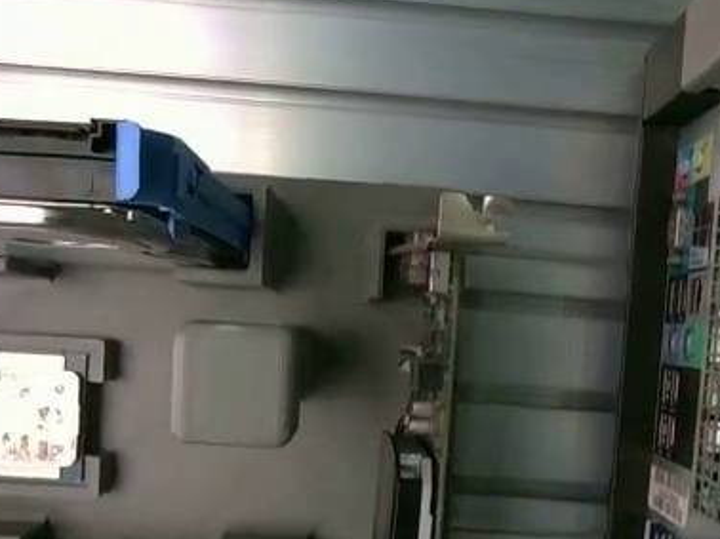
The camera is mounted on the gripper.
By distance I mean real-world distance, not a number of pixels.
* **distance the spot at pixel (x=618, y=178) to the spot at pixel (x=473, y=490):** 14.8 cm
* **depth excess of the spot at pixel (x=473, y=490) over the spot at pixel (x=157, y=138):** 15.1 cm
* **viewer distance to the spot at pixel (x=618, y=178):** 32.2 cm
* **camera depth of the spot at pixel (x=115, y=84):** 33.2 cm
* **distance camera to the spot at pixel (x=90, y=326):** 31.9 cm
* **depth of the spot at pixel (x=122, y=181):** 16.0 cm
